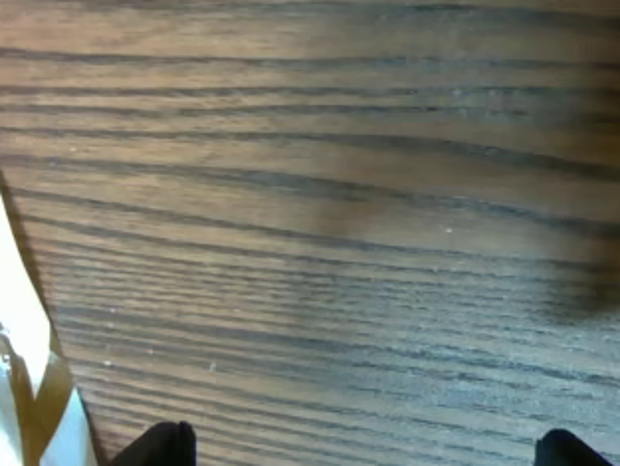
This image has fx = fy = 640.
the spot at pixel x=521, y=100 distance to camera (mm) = 98
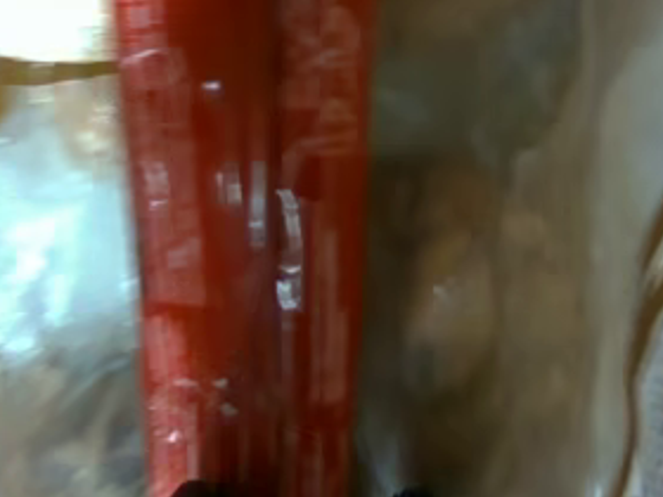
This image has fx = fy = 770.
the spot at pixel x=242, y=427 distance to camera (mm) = 87
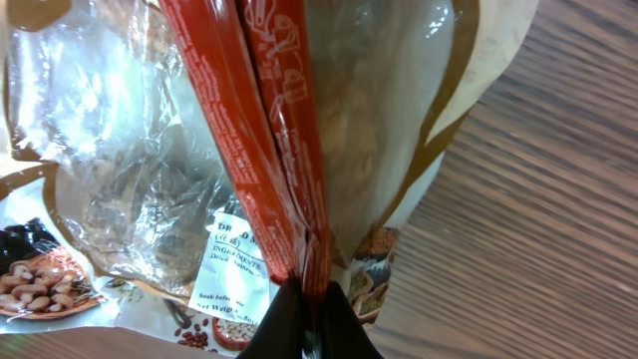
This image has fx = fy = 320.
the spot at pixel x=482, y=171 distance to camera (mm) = 102
